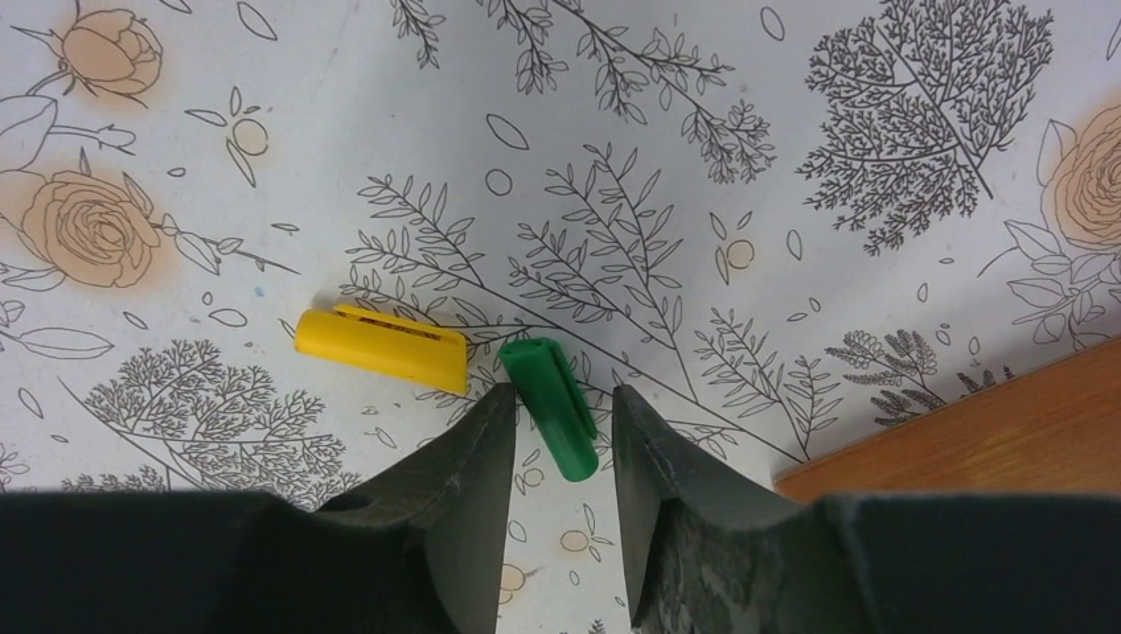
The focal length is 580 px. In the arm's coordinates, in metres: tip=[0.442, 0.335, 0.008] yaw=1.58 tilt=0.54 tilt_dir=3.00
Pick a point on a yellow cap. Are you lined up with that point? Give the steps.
Yellow cap: at (386, 344)
Where the gripper would land: (562, 390)
Error right in the image ≈ -0.042 m
Error up in the image ≈ 0.016 m
Image right, in the arm's axes = (cos(yaw), sin(yaw)) = (cos(1.58), sin(1.58)) = (-0.009, 1.000)
Image up, in the arm's axes = (-sin(yaw), cos(yaw)) = (-1.000, -0.009)
Move = error right * image right + error up * image up = -0.042 * (-0.009, 1.000) + 0.016 * (-1.000, -0.009) = (-0.016, -0.042) m
Goal = tip + move = (0.442, 0.335) + (-0.016, -0.042) = (0.426, 0.293) m
Length of the move = sqrt((-0.016)^2 + (-0.042)^2) = 0.045 m
Lined up (within 0.02 m)? 0.045 >= 0.02, so no
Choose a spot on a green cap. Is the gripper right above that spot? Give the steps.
Green cap: at (542, 379)
Where the gripper would land: (562, 390)
Error right in the image ≈ -0.005 m
Error up in the image ≈ 0.004 m
Image right, in the arm's axes = (cos(yaw), sin(yaw)) = (cos(1.58), sin(1.58)) = (-0.009, 1.000)
Image up, in the arm's axes = (-sin(yaw), cos(yaw)) = (-1.000, -0.009)
Move = error right * image right + error up * image up = -0.005 * (-0.009, 1.000) + 0.004 * (-1.000, -0.009) = (-0.004, -0.005) m
Goal = tip + move = (0.442, 0.335) + (-0.004, -0.005) = (0.438, 0.330) m
Length of the move = sqrt((-0.004)^2 + (-0.005)^2) = 0.006 m
Lined up (within 0.02 m)? 0.006 < 0.02, so yes
